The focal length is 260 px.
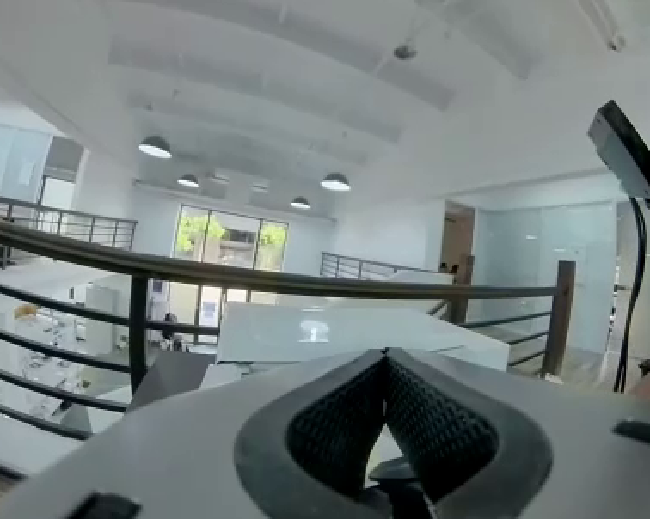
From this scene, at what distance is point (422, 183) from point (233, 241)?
15.455 feet

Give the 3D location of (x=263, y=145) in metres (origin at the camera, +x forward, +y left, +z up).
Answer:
(5.937, 1.542, 2.670)

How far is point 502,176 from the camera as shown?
2.665 m

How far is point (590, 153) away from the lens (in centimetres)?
164.3

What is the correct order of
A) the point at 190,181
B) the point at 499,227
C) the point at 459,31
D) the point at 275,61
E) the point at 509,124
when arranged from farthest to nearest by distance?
the point at 190,181
the point at 499,227
the point at 275,61
the point at 509,124
the point at 459,31

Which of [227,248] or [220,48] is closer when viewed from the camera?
[220,48]

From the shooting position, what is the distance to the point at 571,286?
1.929 metres

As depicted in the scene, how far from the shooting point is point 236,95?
4236 mm

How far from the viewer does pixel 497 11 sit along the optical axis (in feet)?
5.098

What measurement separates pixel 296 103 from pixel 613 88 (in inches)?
184.77

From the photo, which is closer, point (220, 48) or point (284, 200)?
point (220, 48)

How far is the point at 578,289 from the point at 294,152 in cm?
645.7

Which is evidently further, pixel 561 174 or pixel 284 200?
pixel 284 200

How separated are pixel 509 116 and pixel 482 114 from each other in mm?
483

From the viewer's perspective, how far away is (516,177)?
248.2cm

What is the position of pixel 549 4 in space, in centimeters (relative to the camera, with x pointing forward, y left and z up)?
(117.4, -206.7, 249.2)

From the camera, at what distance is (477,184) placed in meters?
3.036

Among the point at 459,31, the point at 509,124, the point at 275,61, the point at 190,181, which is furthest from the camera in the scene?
the point at 190,181

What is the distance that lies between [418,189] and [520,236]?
2.284m

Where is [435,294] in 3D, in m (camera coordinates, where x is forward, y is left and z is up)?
(1.395, -0.618, -0.215)

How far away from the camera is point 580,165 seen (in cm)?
176.4

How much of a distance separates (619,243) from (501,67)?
3.416 metres

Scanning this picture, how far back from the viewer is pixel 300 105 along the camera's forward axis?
4238mm
